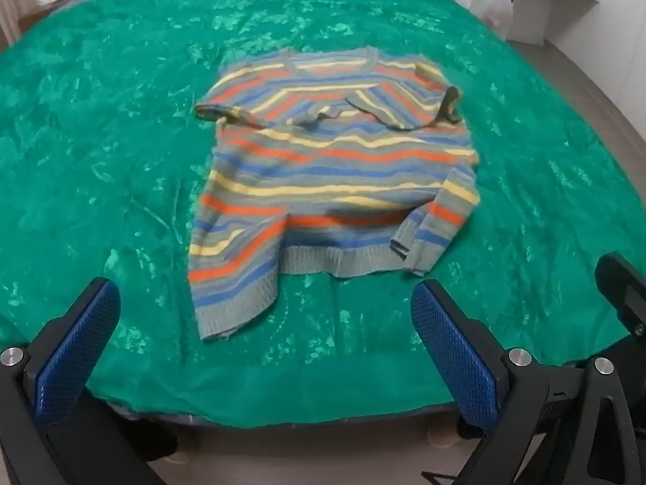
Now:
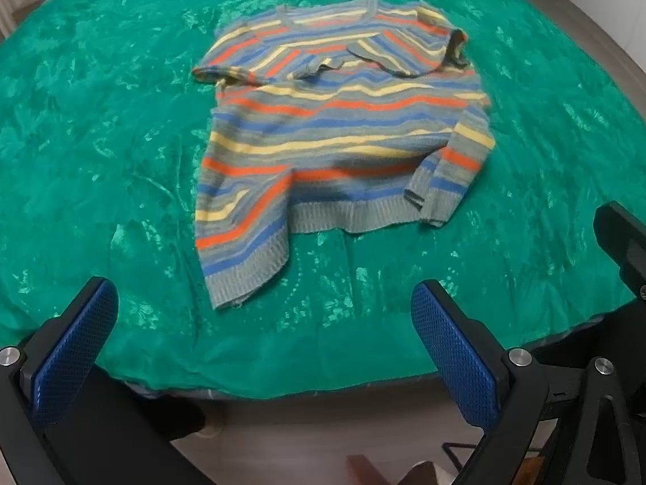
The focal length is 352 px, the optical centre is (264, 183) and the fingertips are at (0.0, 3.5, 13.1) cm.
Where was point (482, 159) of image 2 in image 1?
[466, 214]
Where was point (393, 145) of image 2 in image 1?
[383, 197]
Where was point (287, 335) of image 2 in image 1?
[271, 369]
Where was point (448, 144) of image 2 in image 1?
[435, 199]
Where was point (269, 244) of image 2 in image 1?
[259, 282]
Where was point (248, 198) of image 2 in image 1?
[243, 237]
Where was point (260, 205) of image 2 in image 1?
[253, 245]
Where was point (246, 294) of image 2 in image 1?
[233, 328]
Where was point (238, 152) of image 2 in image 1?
[235, 192]
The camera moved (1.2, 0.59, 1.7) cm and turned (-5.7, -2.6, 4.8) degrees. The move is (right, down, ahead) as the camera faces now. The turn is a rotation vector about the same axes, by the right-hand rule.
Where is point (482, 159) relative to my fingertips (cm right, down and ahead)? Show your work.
In image 1: (466, 214)
Lens distortion: too large to triangulate
Estimated depth ≈ 28.5 cm
Right of the camera ≈ 20.6 cm
Down from the camera ≈ -2.3 cm
From the fingertips = (right, down, depth) - fingertips = (20.6, -2.3, 28.5) - (0.0, 3.5, 13.1) = (20.6, -5.8, 15.4) cm
Between the fingers? no
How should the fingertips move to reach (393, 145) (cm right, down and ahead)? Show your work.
In image 1: (383, 197)
Lens distortion: small
Corrected for the turn = (383, 197) rotated by (5.7, 2.6, -4.8) degrees = (401, 151)
Parallax in x = 401 - 393 = 8 px, too small to triangulate
Estimated depth ≈ 31.3 cm
Right of the camera ≈ 12.1 cm
Down from the camera ≈ -3.6 cm
From the fingertips = (right, down, depth) - fingertips = (12.1, -3.6, 31.3) - (0.0, 3.5, 13.1) = (12.1, -7.1, 18.2) cm
Between the fingers? no
